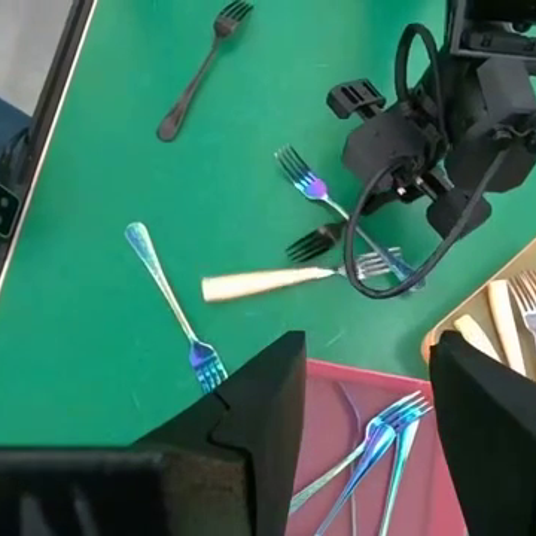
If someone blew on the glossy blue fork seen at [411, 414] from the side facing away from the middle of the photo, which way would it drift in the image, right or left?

left

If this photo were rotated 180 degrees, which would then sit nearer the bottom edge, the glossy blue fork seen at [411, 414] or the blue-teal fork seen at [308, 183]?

the blue-teal fork

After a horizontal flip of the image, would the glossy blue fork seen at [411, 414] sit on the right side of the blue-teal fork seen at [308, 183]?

no

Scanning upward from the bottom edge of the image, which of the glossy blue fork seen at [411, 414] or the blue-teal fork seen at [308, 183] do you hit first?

the glossy blue fork

